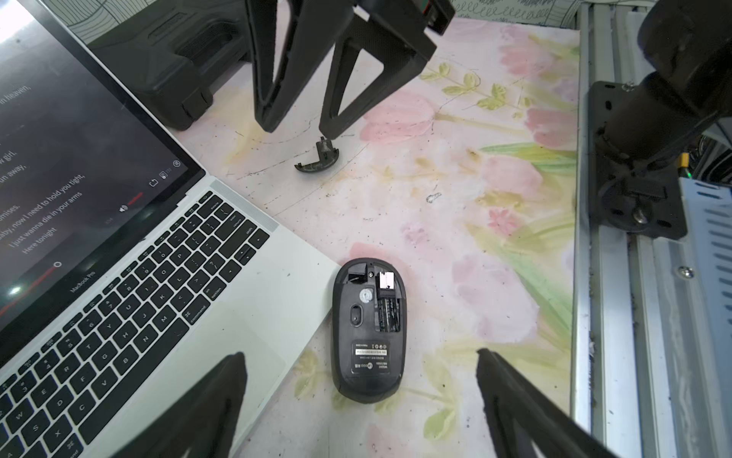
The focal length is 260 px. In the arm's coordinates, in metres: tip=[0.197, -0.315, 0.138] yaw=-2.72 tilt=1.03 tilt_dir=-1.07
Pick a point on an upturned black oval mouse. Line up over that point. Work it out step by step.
Upturned black oval mouse: at (369, 333)
Spot straight below the gripper: (380, 380)
Offset right in the image ≈ -0.007 m
Offset up in the image ≈ 0.027 m
Image right, in the arm's axes = (cos(yaw), sin(yaw)) = (cos(-2.72), sin(-2.72)) = (-0.912, -0.409)
Image up, in the arm's axes = (-sin(yaw), cos(yaw)) = (0.409, -0.912)
Move = offset right × image right + offset up × image up = -0.007 × (-0.912, -0.409) + 0.027 × (0.409, -0.912) = (0.017, -0.022) m
Target = tip + move = (0.197, -0.315) + (0.017, -0.022) = (0.214, -0.337) m
Length of the move = √(0.017² + (-0.022)²) = 0.028 m
Already lined up (within 0.02 m)? 0.028 ≥ 0.02, so no
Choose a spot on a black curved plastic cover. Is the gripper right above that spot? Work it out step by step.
Black curved plastic cover: at (319, 158)
Spot straight below the gripper: (380, 380)
Offset right in the image ≈ -0.067 m
Offset up in the image ≈ 0.221 m
Image right, in the arm's axes = (cos(yaw), sin(yaw)) = (cos(-2.72), sin(-2.72)) = (-0.912, -0.409)
Image up, in the arm's axes = (-sin(yaw), cos(yaw)) = (0.409, -0.912)
Move = offset right × image right + offset up × image up = -0.067 × (-0.912, -0.409) + 0.221 × (0.409, -0.912) = (0.151, -0.174) m
Target = tip + move = (0.197, -0.315) + (0.151, -0.174) = (0.348, -0.489) m
Length of the move = √(0.151² + (-0.174)²) = 0.230 m
Lined up (within 0.02 m)? 0.230 ≥ 0.02, so no
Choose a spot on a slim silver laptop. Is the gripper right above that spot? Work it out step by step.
Slim silver laptop: at (254, 285)
Spot straight below the gripper: (380, 380)
Offset right in the image ≈ -0.114 m
Offset up in the image ≈ 0.072 m
Image right, in the arm's axes = (cos(yaw), sin(yaw)) = (cos(-2.72), sin(-2.72)) = (-0.912, -0.409)
Image up, in the arm's axes = (-sin(yaw), cos(yaw)) = (0.409, -0.912)
Move = offset right × image right + offset up × image up = -0.114 × (-0.912, -0.409) + 0.072 × (0.409, -0.912) = (0.133, -0.019) m
Target = tip + move = (0.197, -0.315) + (0.133, -0.019) = (0.330, -0.334) m
Length of the move = √(0.133² + (-0.019)²) = 0.134 m
Lined up (within 0.02 m)? 0.134 ≥ 0.02, so no
